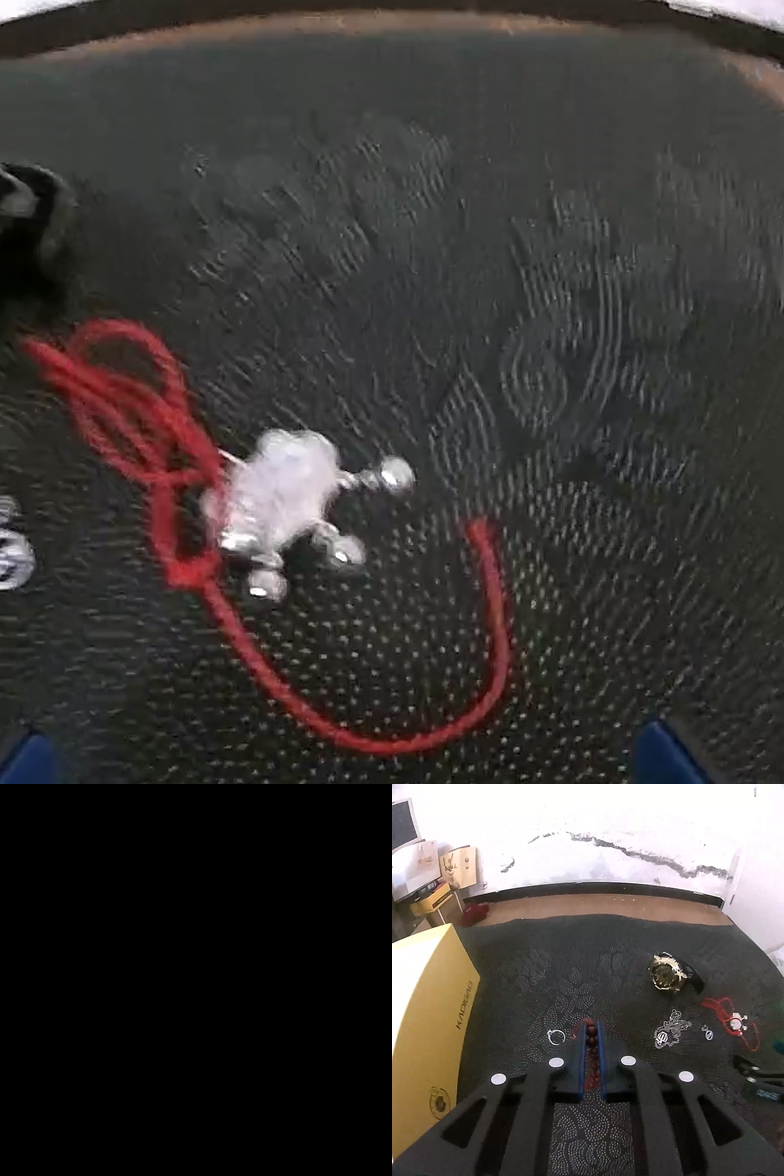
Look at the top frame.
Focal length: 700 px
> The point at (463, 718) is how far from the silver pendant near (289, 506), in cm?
About 5.5 cm, straight-line.
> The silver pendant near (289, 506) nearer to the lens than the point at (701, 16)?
yes
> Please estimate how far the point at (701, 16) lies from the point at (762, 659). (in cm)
166.1 cm or so.
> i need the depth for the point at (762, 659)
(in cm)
Estimated at 12.9 cm.
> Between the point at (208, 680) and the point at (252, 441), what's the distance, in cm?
About 5.5 cm.
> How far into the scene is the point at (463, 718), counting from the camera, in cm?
Looks like 11.9 cm.
